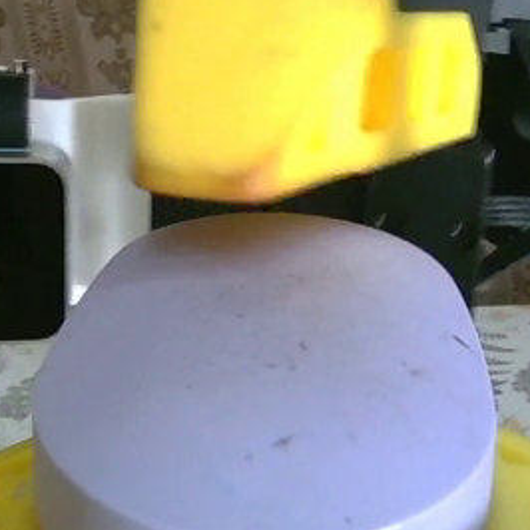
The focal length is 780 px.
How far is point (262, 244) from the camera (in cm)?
8.9
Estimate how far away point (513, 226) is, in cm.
22.6
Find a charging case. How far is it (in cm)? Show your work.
Location: (267, 401)
Edges: (34, 436), (495, 436)
Size in the image = 495 - 34 = 461 px
Actual size: about 3.8 cm
Depth = focal length * actual size / size in the image = 780 * 3.8 / 461 = 6.4 cm
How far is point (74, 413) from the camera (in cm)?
6.5
